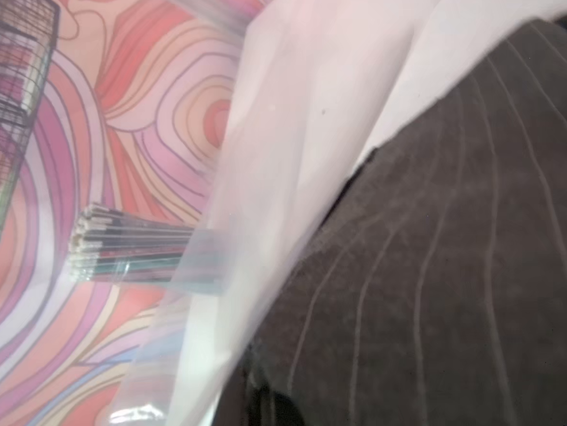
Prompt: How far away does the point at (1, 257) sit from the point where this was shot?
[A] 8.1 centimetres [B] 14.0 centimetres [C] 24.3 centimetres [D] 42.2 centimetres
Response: D

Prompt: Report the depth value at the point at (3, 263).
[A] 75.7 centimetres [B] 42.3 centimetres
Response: B

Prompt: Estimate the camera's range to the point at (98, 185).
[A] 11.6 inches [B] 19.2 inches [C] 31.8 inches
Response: B

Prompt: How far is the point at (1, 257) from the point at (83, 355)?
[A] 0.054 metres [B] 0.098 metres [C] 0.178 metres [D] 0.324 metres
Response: C

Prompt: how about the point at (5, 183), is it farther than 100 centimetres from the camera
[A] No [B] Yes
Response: A

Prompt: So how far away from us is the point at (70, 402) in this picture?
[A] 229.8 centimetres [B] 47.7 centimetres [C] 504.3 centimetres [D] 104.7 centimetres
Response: B

